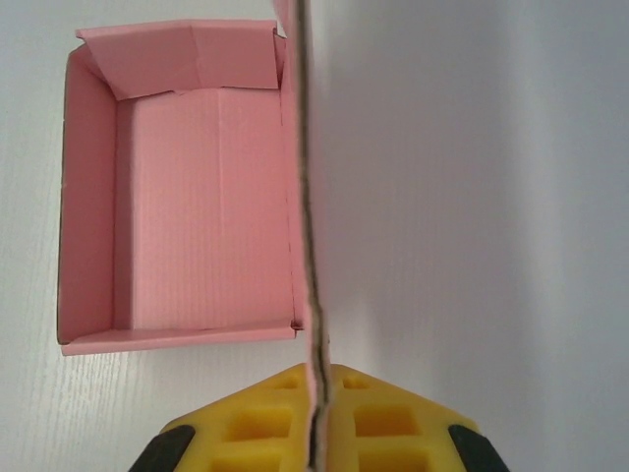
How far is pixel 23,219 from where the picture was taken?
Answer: The camera is 211 millimeters from pixel 23,219.
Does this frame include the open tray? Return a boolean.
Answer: true
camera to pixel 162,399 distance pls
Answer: 203 millimeters from the camera.
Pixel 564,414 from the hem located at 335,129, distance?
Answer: I can't spot any hem.
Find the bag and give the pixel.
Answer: No bag in view, so I can't say.
